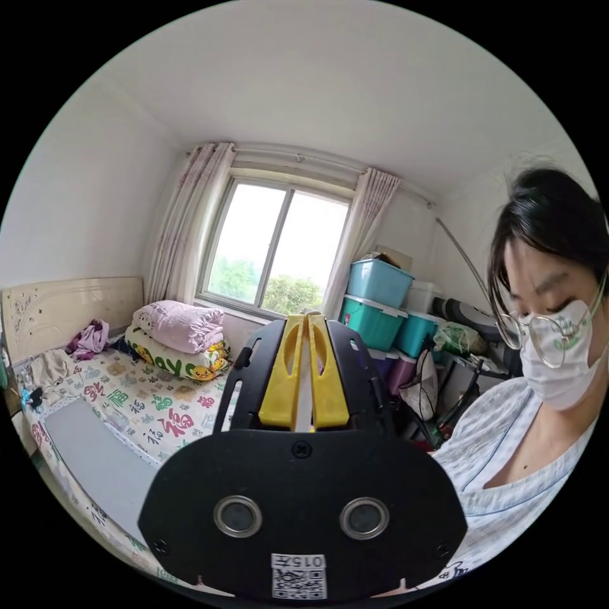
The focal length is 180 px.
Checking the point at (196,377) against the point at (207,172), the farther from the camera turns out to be the point at (207,172).
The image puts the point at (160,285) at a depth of 162 centimeters.
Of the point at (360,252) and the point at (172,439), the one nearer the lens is the point at (172,439).
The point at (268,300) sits 203 centimeters from the camera.
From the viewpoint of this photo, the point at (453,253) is 126 centimeters away.
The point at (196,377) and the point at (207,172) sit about 212 centimeters from each other.
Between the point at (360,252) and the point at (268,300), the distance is 114 centimeters.
